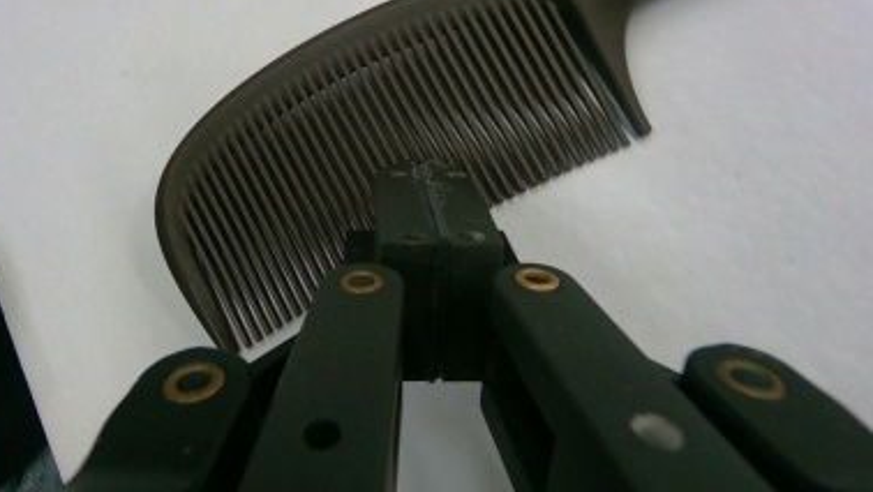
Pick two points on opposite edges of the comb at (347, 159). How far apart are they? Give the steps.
Physical span ≈ 11.4 cm
Edges: (167, 261), (626, 3)
Apparent span = √((626 - 167)² + (261 - 3)²) = 527 px
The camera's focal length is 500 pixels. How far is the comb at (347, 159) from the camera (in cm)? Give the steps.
Depth = focal length · physical span / apparent span = 500 · 11.4 / 527 = 10.8 cm
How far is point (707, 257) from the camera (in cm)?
9.7
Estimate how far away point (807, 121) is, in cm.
9.9
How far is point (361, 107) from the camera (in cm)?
10.1
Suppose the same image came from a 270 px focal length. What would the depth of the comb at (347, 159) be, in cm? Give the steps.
Depth = focal length · physical span / apparent span = 270 · 11.4 / 527 = 5.8 cm
